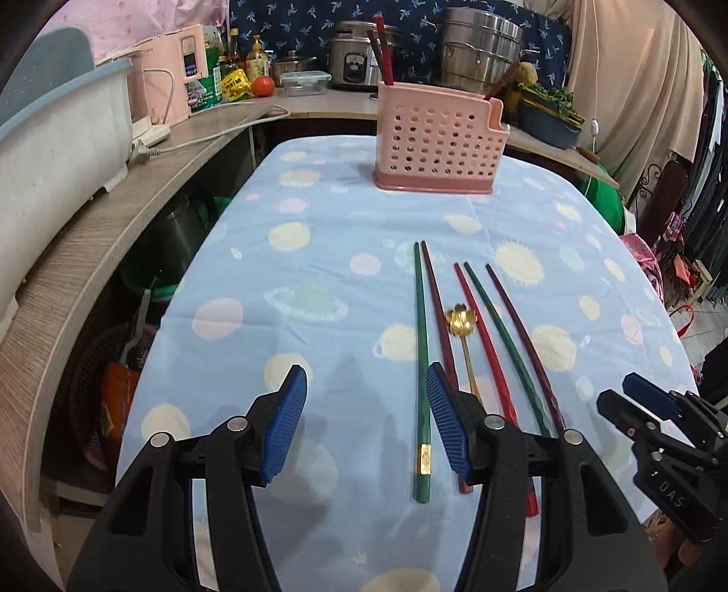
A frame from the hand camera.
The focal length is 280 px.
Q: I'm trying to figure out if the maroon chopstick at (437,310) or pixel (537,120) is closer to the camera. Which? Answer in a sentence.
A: Of the two, the maroon chopstick at (437,310) and pixel (537,120), the one nearest the camera is the maroon chopstick at (437,310).
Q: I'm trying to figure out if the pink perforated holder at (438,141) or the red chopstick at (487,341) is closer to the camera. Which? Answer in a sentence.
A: Of the two, the pink perforated holder at (438,141) and the red chopstick at (487,341), the one nearest the camera is the red chopstick.
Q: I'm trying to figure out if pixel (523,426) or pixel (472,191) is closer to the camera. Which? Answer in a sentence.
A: Of the two, pixel (523,426) and pixel (472,191), the one nearest the camera is pixel (523,426).
